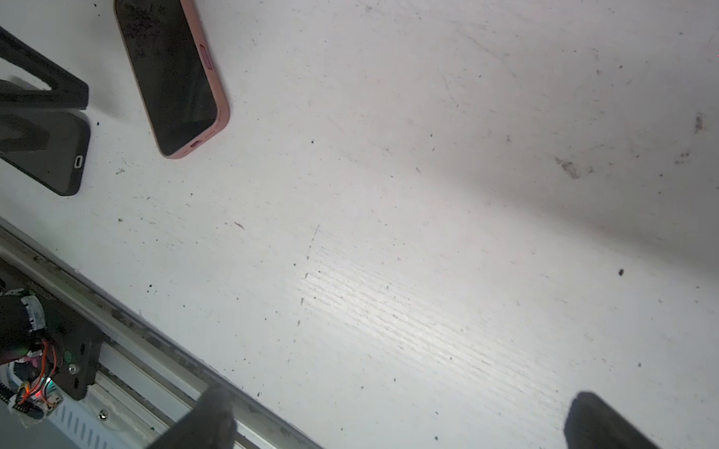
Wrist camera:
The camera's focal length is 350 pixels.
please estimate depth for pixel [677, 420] 16.9 centimeters.
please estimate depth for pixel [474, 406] 21.6 centimeters.
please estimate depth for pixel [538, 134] 18.9 centimeters.
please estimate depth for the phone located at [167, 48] 30.5 centimeters.
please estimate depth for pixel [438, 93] 21.3 centimeters.
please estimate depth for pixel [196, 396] 32.2 centimeters.
